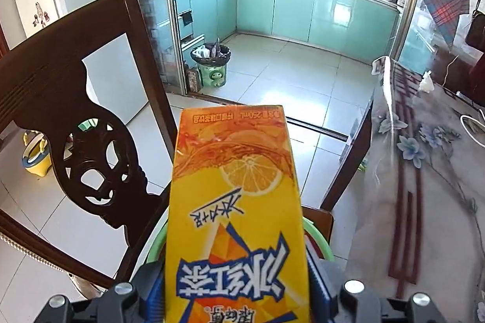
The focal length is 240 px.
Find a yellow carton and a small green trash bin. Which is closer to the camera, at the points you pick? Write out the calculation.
Yellow carton: at (236, 263), depth ≈ 8.8 cm
Small green trash bin: at (212, 70), depth ≈ 158.1 cm
Depths: 8.8 < 158.1
Closer: yellow carton
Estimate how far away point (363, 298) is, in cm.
6.6
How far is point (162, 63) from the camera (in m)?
1.517
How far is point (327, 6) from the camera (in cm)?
183.1
